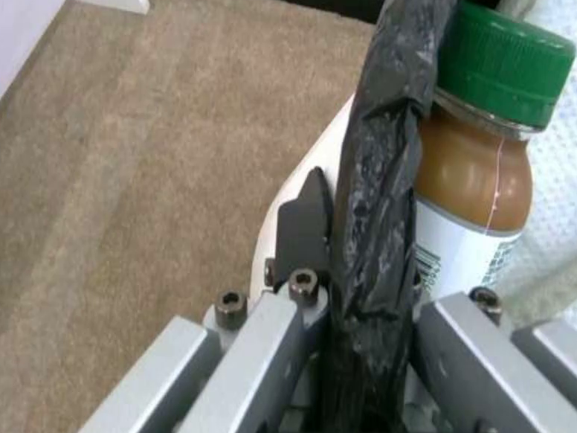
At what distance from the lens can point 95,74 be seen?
23.19 inches

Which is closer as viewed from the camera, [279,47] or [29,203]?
[29,203]

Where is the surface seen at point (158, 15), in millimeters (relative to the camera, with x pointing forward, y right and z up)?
(661, -239, 278)

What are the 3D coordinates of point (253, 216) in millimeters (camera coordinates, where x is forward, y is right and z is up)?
(510, -47, 1)

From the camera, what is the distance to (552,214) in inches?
4.96

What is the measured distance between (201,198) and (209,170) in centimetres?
3.9

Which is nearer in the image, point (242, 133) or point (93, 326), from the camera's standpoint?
point (93, 326)

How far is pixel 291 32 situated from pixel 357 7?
13.9cm

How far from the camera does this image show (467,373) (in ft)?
0.25

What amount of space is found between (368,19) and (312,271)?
69.8cm

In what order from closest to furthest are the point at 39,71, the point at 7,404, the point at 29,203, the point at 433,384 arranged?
the point at 433,384, the point at 7,404, the point at 29,203, the point at 39,71

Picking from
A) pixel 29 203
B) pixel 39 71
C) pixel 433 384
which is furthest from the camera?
pixel 39 71

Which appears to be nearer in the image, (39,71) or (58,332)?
(58,332)

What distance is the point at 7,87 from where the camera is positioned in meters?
0.53

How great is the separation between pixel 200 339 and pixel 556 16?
0.392ft

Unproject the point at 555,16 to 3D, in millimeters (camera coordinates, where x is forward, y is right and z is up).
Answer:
(102, 79, 44)

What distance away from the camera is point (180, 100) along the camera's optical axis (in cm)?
58.4

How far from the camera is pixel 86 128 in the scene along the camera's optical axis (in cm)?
54.6

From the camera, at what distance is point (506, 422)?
0.07 meters

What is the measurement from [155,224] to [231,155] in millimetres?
133

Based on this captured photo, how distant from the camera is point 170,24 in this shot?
0.66 metres

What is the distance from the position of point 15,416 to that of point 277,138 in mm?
408

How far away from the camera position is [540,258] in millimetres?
134
